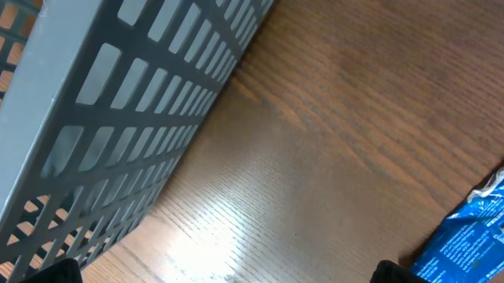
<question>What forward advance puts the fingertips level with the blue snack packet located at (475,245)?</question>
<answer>0.146 metres.</answer>
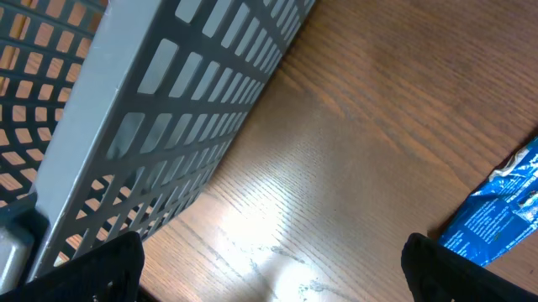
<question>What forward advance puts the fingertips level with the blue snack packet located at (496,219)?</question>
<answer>0.146 metres.</answer>
